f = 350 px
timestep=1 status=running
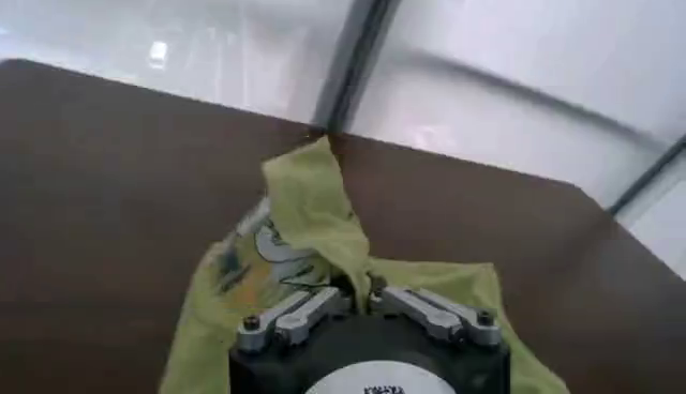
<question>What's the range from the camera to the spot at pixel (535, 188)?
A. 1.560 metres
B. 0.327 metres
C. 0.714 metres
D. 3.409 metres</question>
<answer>C</answer>
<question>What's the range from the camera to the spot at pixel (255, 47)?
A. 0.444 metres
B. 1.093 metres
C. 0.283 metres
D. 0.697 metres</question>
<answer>D</answer>
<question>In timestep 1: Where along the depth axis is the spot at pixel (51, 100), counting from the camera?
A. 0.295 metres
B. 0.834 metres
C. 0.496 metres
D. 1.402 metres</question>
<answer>C</answer>
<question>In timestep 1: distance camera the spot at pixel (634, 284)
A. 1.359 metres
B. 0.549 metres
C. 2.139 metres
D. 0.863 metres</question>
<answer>B</answer>
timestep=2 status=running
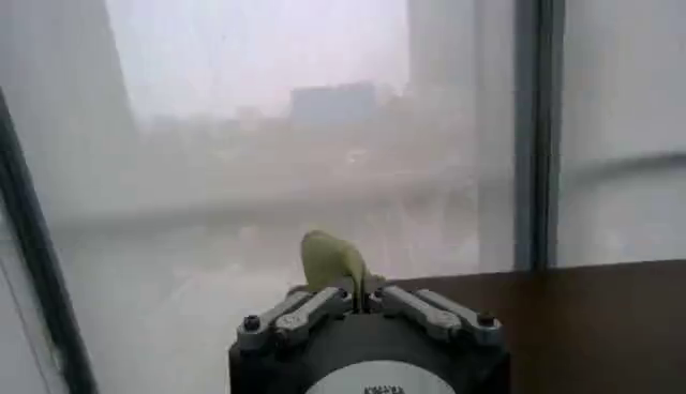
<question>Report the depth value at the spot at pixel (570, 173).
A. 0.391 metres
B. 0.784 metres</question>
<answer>B</answer>
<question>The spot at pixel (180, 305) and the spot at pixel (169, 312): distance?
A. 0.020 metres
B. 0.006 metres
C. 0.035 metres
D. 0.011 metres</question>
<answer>C</answer>
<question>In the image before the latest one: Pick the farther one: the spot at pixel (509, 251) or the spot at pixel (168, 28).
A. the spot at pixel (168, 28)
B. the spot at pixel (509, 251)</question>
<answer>A</answer>
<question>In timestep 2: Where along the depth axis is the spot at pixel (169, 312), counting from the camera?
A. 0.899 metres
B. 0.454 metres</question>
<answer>A</answer>
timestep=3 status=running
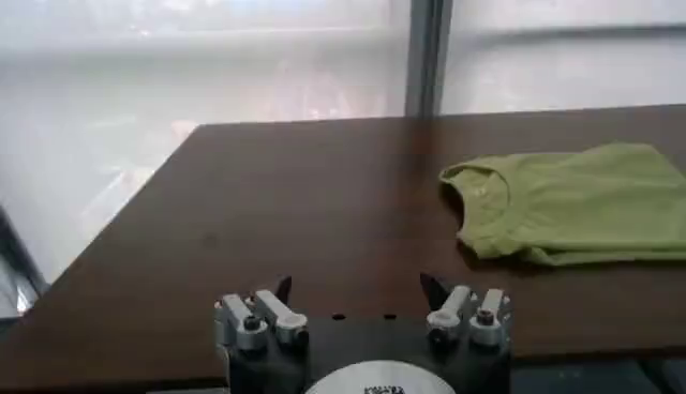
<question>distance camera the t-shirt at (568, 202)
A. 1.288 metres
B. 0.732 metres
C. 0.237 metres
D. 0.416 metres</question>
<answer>D</answer>
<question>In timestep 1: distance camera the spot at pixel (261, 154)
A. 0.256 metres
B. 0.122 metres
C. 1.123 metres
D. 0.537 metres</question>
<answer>D</answer>
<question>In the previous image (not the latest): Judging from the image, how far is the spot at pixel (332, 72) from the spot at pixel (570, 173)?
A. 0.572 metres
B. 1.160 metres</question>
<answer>A</answer>
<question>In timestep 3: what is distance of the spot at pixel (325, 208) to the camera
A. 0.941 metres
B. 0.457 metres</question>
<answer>B</answer>
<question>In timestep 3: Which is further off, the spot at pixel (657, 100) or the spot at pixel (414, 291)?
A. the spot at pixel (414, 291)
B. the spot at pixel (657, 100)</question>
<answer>B</answer>
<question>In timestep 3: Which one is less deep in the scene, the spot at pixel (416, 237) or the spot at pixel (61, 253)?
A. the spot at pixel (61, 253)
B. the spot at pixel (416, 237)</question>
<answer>B</answer>
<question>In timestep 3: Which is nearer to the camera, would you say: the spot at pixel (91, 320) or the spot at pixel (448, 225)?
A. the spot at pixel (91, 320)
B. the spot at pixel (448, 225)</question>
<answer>A</answer>
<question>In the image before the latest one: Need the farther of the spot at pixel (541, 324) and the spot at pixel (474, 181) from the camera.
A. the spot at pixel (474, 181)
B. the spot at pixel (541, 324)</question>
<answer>A</answer>
